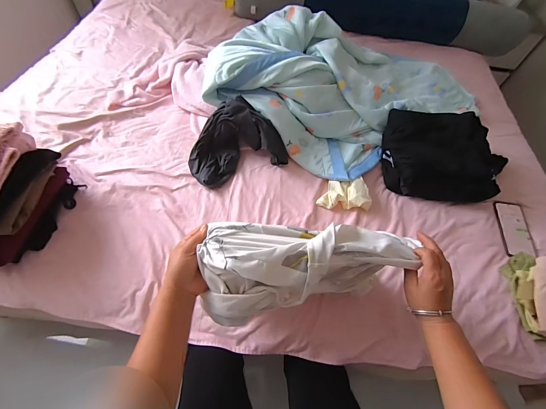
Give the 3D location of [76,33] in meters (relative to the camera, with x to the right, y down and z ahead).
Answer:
(-0.773, -0.673, 1.079)

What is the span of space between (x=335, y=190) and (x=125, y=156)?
590mm

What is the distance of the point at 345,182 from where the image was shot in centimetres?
75.6

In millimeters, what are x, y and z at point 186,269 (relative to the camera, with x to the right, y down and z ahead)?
(-130, 98, 411)

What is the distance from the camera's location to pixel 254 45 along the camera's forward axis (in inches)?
30.40

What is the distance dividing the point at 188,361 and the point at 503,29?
64.73 inches

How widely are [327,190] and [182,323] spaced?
489 millimetres

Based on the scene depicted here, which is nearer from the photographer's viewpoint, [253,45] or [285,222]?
[285,222]

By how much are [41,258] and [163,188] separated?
304mm

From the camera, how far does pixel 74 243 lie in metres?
0.63

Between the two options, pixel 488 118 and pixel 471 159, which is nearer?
pixel 471 159

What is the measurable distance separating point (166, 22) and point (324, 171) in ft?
3.25

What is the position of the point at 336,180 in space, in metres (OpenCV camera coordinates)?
(0.172, -0.067, 0.748)

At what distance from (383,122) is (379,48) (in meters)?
0.67

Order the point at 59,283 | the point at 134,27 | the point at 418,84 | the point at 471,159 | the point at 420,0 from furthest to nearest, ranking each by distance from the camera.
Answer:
the point at 420,0
the point at 134,27
the point at 418,84
the point at 471,159
the point at 59,283

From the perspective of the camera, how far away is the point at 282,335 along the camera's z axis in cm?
57.7

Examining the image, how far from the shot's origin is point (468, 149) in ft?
2.33

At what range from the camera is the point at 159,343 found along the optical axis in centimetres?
37.6

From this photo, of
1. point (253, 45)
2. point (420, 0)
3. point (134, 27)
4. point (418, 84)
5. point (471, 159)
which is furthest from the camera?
point (420, 0)

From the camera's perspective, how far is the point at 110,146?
0.78m

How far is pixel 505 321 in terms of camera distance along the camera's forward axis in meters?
0.60

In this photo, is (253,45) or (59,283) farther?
(253,45)

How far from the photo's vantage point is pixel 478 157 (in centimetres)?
69.8
